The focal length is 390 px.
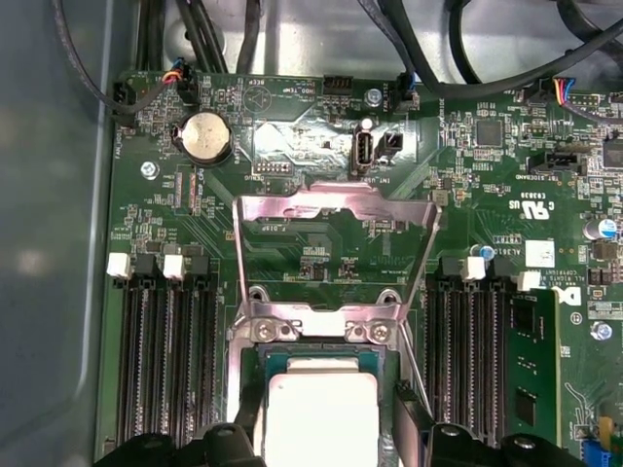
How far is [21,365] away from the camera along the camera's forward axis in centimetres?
11.6

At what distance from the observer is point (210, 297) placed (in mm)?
158

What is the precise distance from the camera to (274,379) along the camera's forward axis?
5.82 inches

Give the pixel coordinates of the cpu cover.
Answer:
[330,202]

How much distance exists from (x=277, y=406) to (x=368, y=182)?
0.098 metres

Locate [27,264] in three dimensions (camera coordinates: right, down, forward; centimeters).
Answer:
(-8.6, 0.8, 11.7)

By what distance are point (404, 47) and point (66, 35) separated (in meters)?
0.112

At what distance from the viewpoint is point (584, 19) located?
0.527ft

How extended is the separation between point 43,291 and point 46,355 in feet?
0.071

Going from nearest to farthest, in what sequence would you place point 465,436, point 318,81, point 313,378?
point 465,436 < point 313,378 < point 318,81

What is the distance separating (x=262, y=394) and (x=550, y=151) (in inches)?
5.99

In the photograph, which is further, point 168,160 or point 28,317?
point 168,160

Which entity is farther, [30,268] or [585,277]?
[585,277]

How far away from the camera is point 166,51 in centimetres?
18.4

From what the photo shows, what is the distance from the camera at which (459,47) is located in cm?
17.7

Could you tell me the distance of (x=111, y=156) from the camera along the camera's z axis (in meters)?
0.163

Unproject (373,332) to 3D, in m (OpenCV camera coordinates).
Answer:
(0.026, 0.039, 0.157)

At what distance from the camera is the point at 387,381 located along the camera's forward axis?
0.517 ft
